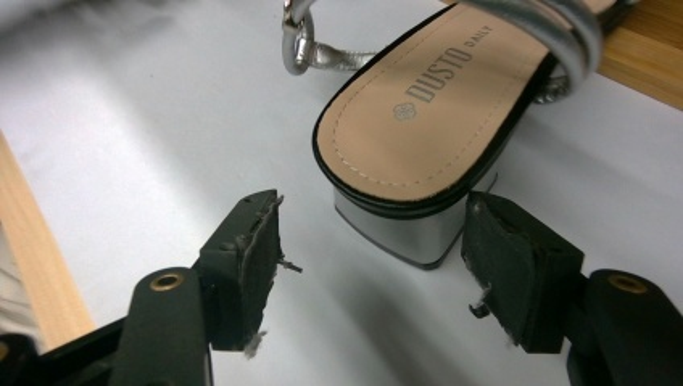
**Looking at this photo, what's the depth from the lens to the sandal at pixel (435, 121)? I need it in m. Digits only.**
0.101

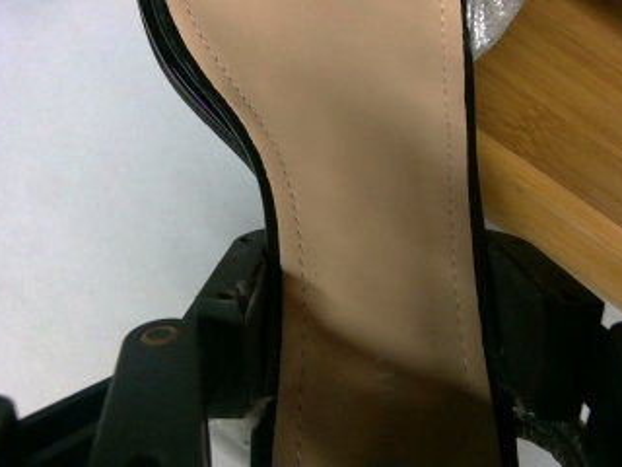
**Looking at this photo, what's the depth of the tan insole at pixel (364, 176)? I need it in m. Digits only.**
0.081

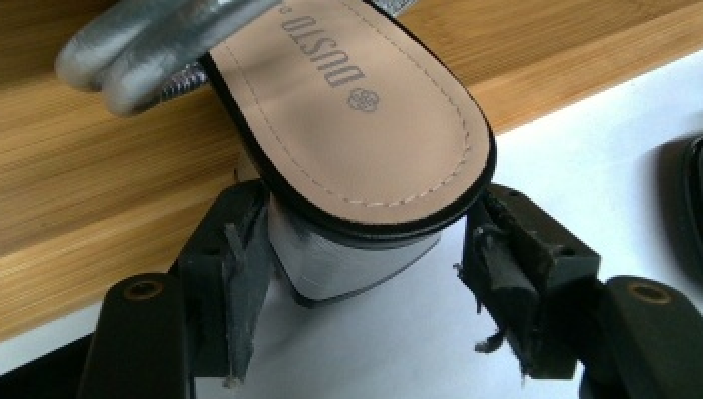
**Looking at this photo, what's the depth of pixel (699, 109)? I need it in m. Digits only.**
0.201

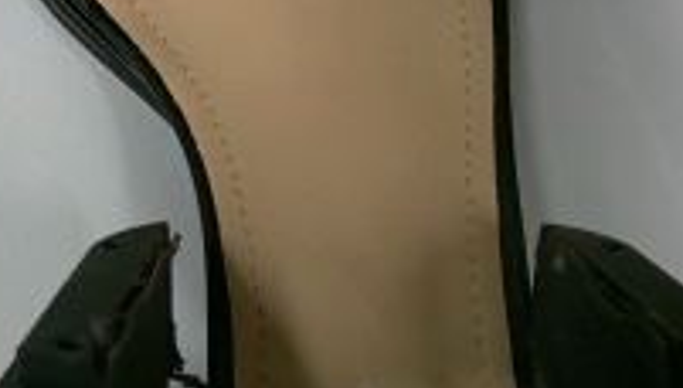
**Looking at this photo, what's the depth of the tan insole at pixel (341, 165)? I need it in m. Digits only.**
0.115

